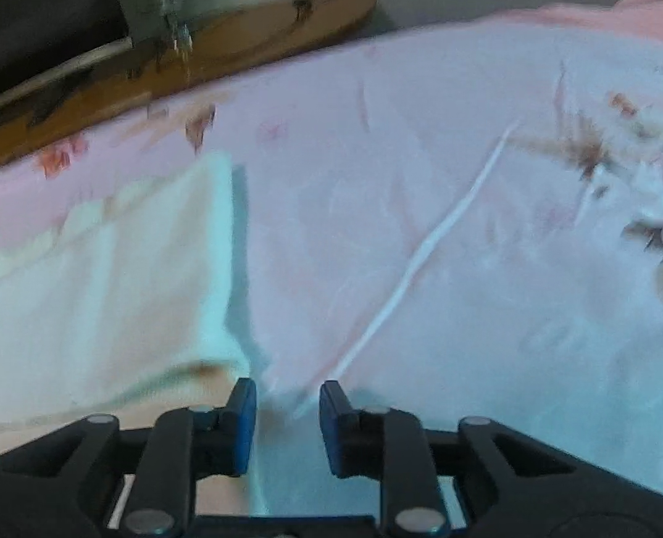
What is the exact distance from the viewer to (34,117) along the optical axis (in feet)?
2.323

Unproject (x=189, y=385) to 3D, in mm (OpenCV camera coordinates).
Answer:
(-61, 50, 187)

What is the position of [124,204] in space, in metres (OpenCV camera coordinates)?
(-0.141, -0.045, 0.292)

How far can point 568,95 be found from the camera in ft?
1.064

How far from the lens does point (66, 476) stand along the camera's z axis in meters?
0.060

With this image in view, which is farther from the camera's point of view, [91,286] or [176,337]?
[91,286]

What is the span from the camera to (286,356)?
198 mm

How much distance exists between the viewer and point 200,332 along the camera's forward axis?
0.205 m

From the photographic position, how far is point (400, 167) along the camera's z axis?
0.285 meters

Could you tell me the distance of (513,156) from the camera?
0.278 m

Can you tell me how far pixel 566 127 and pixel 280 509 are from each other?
1.000 ft

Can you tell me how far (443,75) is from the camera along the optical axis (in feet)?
1.216

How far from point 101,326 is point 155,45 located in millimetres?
862

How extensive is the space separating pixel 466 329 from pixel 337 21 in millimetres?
769

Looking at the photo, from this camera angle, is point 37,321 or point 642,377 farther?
point 37,321

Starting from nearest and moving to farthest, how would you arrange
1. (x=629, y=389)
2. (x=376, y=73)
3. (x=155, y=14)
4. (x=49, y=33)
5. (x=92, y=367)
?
(x=629, y=389), (x=92, y=367), (x=376, y=73), (x=49, y=33), (x=155, y=14)

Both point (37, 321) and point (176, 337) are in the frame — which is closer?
point (176, 337)

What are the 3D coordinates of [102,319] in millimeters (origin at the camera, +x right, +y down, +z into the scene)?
(-122, 27, 224)

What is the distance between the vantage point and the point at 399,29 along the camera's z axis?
107.4 cm

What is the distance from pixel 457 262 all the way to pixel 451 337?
45 mm

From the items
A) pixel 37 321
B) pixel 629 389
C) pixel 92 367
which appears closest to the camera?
pixel 629 389

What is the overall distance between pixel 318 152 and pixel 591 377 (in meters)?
0.222

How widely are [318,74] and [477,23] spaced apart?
21.6cm
